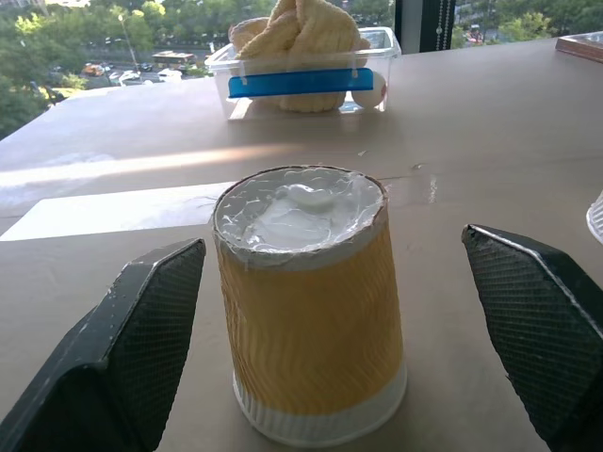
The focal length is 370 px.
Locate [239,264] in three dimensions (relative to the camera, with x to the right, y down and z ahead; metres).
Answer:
(-0.017, 0.010, 0.105)

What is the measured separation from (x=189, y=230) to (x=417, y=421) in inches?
7.46

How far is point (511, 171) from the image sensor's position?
11.02 inches

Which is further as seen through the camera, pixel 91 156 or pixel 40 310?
pixel 91 156

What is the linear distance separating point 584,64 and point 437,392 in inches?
23.32

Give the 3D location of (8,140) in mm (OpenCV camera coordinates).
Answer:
(-388, -116, 484)

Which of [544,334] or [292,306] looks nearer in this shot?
[544,334]

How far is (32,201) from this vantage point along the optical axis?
0.323m

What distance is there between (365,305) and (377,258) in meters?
0.014

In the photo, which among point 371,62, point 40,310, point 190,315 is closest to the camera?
point 190,315

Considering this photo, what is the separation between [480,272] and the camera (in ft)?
0.307

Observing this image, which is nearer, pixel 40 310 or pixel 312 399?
pixel 312 399

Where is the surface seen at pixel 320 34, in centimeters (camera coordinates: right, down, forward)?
(2.0, -19.9, 37.7)

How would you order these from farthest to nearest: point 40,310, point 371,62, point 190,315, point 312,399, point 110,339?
point 371,62 → point 40,310 → point 312,399 → point 190,315 → point 110,339

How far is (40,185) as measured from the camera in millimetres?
351

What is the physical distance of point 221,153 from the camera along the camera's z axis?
370 millimetres

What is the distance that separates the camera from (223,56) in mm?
448

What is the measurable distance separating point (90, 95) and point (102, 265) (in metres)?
0.552

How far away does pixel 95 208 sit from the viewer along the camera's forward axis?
301 mm

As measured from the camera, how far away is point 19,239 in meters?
0.271

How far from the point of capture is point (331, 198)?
0.112m

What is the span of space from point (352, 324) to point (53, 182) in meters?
0.365
